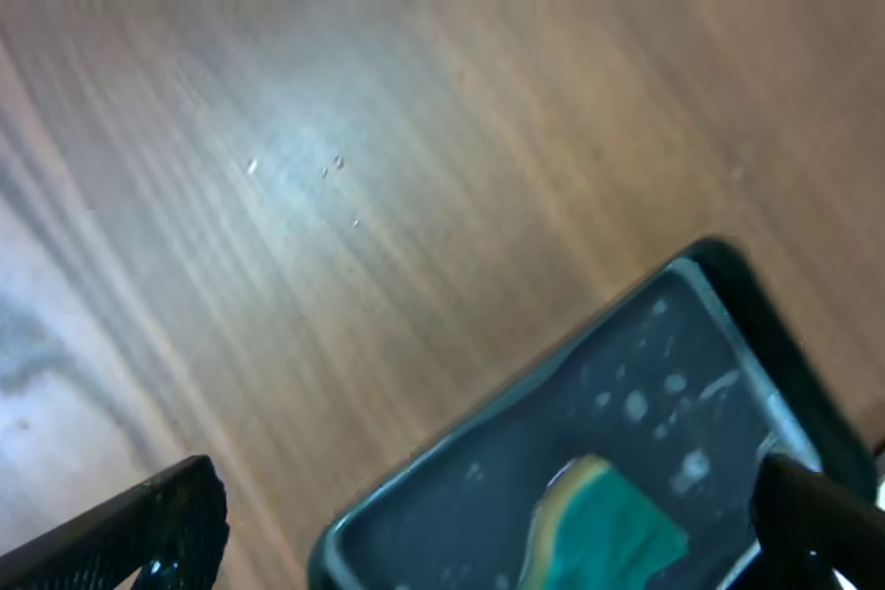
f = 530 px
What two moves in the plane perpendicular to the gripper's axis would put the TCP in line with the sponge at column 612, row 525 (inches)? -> 2.4 in to the right; 5.7 in down
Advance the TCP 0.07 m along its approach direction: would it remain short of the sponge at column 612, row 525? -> yep
